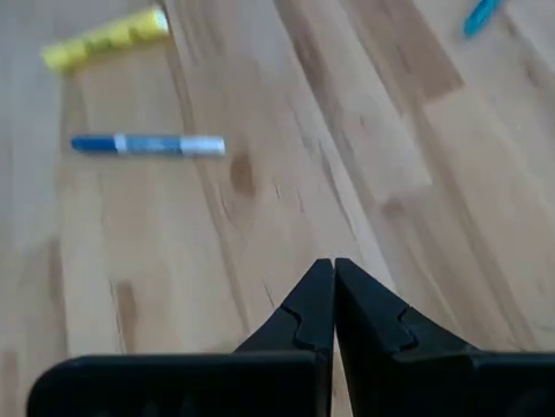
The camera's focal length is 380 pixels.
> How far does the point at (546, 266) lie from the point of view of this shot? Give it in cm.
17.9 cm.
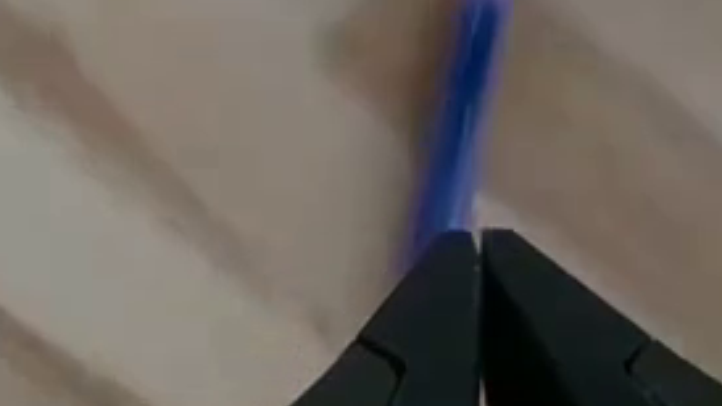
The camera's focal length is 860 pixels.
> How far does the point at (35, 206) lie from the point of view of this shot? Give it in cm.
18.7 cm.
